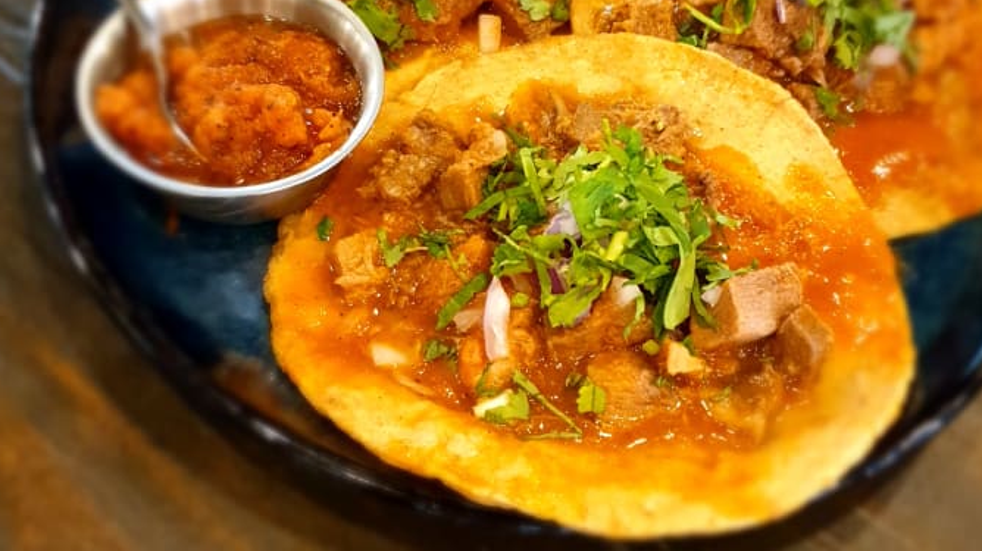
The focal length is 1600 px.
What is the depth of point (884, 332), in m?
0.393
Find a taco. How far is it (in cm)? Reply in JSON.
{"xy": [600, 290], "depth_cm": 37.2}
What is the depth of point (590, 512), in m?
0.387
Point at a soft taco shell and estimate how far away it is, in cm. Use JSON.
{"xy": [600, 469], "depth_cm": 38.2}
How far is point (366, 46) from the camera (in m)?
0.362
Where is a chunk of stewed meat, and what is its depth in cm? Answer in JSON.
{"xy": [751, 307], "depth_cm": 37.0}
